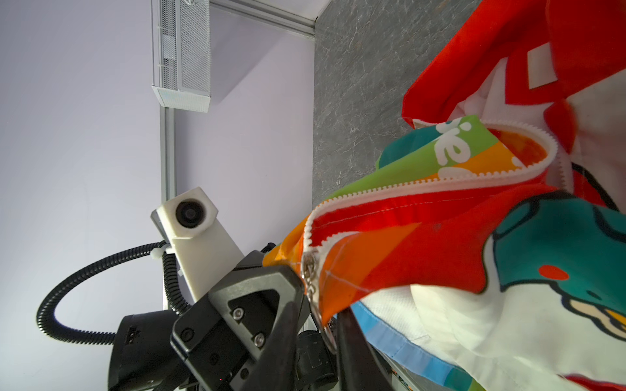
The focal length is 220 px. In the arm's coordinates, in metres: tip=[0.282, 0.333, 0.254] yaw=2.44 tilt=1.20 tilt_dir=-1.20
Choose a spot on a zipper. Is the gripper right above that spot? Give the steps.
Zipper: pixel (311, 265)
Spot straight below the gripper: (560, 247)
Error right in the image ≈ -0.003 m
Error up in the image ≈ 0.019 m (as if seen from straight overhead; perspective puts the point's pixel below the landing spot)
Image right, in the arm's axes = (cos(yaw), sin(yaw)) = (cos(2.44), sin(2.44)) = (-0.764, 0.645)
Image up, in the arm's axes = (-sin(yaw), cos(yaw)) = (-0.645, -0.764)
Move = error right × image right + error up × image up = -0.003 × (-0.764, 0.645) + 0.019 × (-0.645, -0.764) = (-0.010, -0.016) m
New position = tip + move = (0.282, 0.333) + (-0.010, -0.016) = (0.272, 0.317) m
Length of the move = √((-0.010)² + (-0.016)²) = 0.019 m
Lined up (within 0.02 m)? 0.019 < 0.02, so yes
